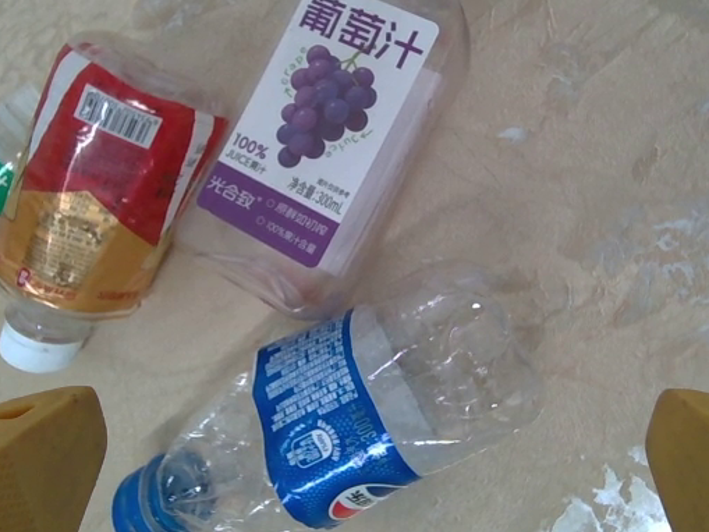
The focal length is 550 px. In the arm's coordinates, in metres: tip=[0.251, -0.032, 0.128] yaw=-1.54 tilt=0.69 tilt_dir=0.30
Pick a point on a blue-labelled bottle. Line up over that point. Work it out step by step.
Blue-labelled bottle: at (347, 422)
Spot straight below the gripper: (429, 377)
Gap right in the picture: about -0.024 m
Gap up in the picture: about -0.013 m
Picture right, in the arm's axes = (cos(yaw), sin(yaw)) = (cos(-1.54), sin(-1.54)) = (0.031, -1.000)
Picture up, in the arm's axes = (-sin(yaw), cos(yaw)) = (1.000, 0.031)
Move = gap right * picture right + gap up * picture up = -0.024 * (0.031, -1.000) + (-0.013) * (1.000, 0.031) = (-0.014, 0.024) m
Target = tip + move = (0.251, -0.032) + (-0.014, 0.024) = (0.237, -0.008) m
Distance to move = sqrt((-0.014)^2 + 0.024^2) = 0.028 m
Lined up already (within 0.02 m)? 0.028 >= 0.02, so no
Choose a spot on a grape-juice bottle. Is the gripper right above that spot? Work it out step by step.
Grape-juice bottle: at (347, 123)
Spot straight below the gripper: (429, 377)
Gap right in the picture: about -0.026 m
Gap up in the picture: about 0.083 m
Picture right, in the arm's axes = (cos(yaw), sin(yaw)) = (cos(-1.54), sin(-1.54)) = (0.031, -1.000)
Picture up, in the arm's axes = (-sin(yaw), cos(yaw)) = (1.000, 0.031)
Move = gap right * picture right + gap up * picture up = -0.026 * (0.031, -1.000) + 0.083 * (1.000, 0.031) = (0.082, 0.029) m
Target = tip + move = (0.251, -0.032) + (0.082, 0.029) = (0.333, -0.003) m
Distance to move = sqrt(0.082^2 + 0.029^2) = 0.087 m
Lined up (within 0.02 m)? 0.087 >= 0.02, so no
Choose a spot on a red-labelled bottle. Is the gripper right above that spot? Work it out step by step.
Red-labelled bottle: at (110, 192)
Spot straight below the gripper: (429, 377)
Gap right in the picture: about -0.106 m
Gap up in the picture: about 0.059 m
Picture right, in the arm's axes = (cos(yaw), sin(yaw)) = (cos(-1.54), sin(-1.54)) = (0.031, -1.000)
Picture up, in the arm's axes = (-sin(yaw), cos(yaw)) = (1.000, 0.031)
Move = gap right * picture right + gap up * picture up = -0.106 * (0.031, -1.000) + 0.059 * (1.000, 0.031) = (0.056, 0.108) m
Target = tip + move = (0.251, -0.032) + (0.056, 0.108) = (0.307, 0.076) m
Distance to move = sqrt(0.056^2 + 0.108^2) = 0.122 m
Lined up (within 0.02 m)? 0.122 >= 0.02, so no
